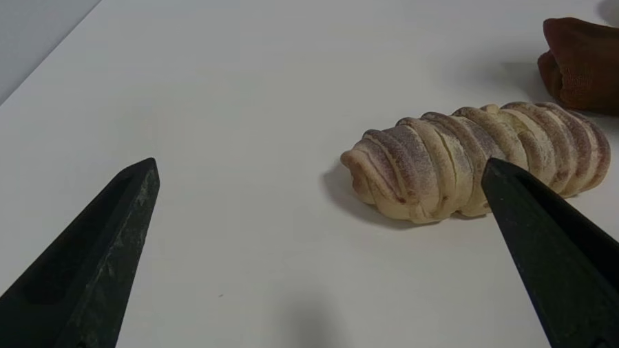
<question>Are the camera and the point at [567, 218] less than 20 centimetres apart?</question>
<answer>yes</answer>
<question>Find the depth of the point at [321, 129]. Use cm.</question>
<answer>35.4</answer>
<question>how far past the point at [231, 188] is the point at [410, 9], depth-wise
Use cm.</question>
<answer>23.8</answer>
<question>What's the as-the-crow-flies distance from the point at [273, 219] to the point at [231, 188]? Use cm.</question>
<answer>4.1</answer>
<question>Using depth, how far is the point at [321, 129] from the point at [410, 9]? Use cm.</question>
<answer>27.1</answer>
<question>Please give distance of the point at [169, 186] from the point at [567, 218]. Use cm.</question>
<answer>25.4</answer>
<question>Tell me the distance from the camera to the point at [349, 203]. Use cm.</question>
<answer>29.3</answer>
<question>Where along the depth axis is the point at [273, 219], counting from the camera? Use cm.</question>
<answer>28.3</answer>
